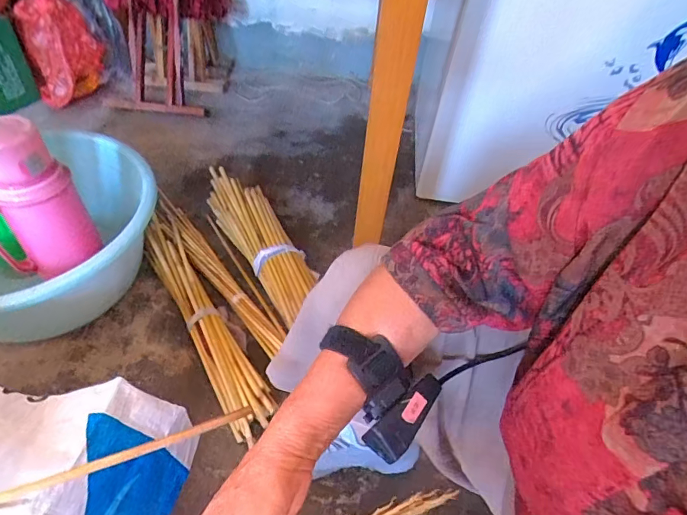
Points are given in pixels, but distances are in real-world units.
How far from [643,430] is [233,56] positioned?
158.2cm

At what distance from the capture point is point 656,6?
0.70 metres

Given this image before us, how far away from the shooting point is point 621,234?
239 mm

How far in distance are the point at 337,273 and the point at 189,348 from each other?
49.7cm

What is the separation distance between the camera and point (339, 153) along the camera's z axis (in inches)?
46.34

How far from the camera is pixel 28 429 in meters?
0.45

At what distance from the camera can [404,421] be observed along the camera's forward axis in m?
0.33

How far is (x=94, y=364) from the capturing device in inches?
29.66

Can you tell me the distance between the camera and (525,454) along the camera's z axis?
0.30m

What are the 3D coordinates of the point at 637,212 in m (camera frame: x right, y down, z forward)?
(0.150, -0.023, 0.230)

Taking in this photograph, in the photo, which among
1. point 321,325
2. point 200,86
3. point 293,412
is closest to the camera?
point 293,412

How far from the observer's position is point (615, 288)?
0.23m

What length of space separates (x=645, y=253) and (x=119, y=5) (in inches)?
57.27

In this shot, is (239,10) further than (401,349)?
Yes

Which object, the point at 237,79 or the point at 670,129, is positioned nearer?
the point at 670,129

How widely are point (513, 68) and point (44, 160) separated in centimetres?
80.7

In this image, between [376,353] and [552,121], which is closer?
[376,353]

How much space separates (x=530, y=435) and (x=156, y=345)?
0.69m

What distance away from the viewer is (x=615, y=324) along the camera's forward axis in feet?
0.74

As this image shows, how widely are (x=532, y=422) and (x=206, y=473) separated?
1.809 ft

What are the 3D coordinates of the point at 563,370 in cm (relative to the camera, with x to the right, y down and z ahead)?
(12.9, 6.7, 26.1)

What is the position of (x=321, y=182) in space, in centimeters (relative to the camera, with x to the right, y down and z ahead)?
(-5.8, -19.4, 111.5)

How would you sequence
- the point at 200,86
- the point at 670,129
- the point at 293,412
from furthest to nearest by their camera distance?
1. the point at 200,86
2. the point at 293,412
3. the point at 670,129
